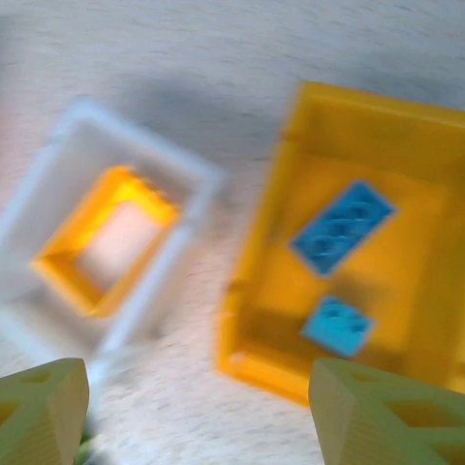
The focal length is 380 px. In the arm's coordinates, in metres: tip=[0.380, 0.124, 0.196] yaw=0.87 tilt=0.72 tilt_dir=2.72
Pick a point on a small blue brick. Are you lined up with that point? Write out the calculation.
Small blue brick: at (336, 325)
Spot straight below the gripper: (257, 344)
Gap right in the image: about 0.050 m
Gap up in the image: about 0.012 m
Image right, in the arm's axes = (cos(yaw), sin(yaw)) = (cos(0.87), sin(0.87)) = (0.645, 0.764)
Image up, in the arm's axes = (-sin(yaw), cos(yaw)) = (-0.764, 0.645)
Move = gap right * image right + gap up * image up = 0.050 * (0.645, 0.764) + 0.012 * (-0.764, 0.645) = (0.023, 0.046) m
Goal = tip + move = (0.380, 0.124) + (0.023, 0.046) = (0.403, 0.170) m
Distance to move = sqrt(0.023^2 + 0.046^2) = 0.051 m
Lined up (within 0.02 m)? 0.051 >= 0.02, so no
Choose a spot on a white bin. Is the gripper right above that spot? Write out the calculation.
White bin: at (90, 140)
Spot straight below the gripper: (257, 344)
Gap right in the image: about -0.107 m
Gap up in the image: about 0.139 m
Image right, in the arm's axes = (cos(yaw), sin(yaw)) = (cos(0.87), sin(0.87)) = (0.645, 0.764)
Image up, in the arm's axes = (-sin(yaw), cos(yaw)) = (-0.764, 0.645)
Move = gap right * image right + gap up * image up = -0.107 * (0.645, 0.764) + 0.139 * (-0.764, 0.645) = (-0.175, 0.008) m
Goal = tip + move = (0.380, 0.124) + (-0.175, 0.008) = (0.205, 0.132) m
Distance to move = sqrt((-0.175)^2 + 0.008^2) = 0.175 m
Lined up (within 0.02 m)? 0.175 >= 0.02, so no
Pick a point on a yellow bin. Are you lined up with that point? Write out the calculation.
Yellow bin: at (421, 273)
Spot straight below the gripper: (257, 344)
Gap right in the image: about 0.108 m
Gap up in the image: about 0.044 m
Image right, in the arm's axes = (cos(yaw), sin(yaw)) = (cos(0.87), sin(0.87)) = (0.645, 0.764)
Image up, in the arm's axes = (-sin(yaw), cos(yaw)) = (-0.764, 0.645)
Move = gap right * image right + gap up * image up = 0.108 * (0.645, 0.764) + 0.044 * (-0.764, 0.645) = (0.036, 0.111) m
Goal = tip + move = (0.380, 0.124) + (0.036, 0.111) = (0.416, 0.235) m
Distance to move = sqrt(0.036^2 + 0.111^2) = 0.117 m
Lined up (within 0.02 m)? 0.117 >= 0.02, so no
